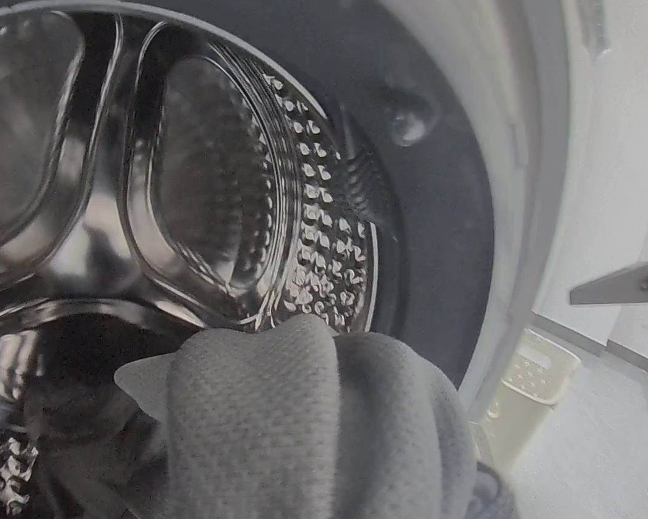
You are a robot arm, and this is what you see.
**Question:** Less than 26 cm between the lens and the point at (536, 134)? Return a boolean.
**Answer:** True

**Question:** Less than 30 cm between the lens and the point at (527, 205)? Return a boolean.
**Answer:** True

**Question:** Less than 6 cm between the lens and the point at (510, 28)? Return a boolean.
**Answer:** False

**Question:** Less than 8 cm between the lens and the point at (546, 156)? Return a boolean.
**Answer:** False

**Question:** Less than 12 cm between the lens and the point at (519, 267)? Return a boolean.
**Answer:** False

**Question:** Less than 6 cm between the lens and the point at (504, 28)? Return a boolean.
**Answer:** False

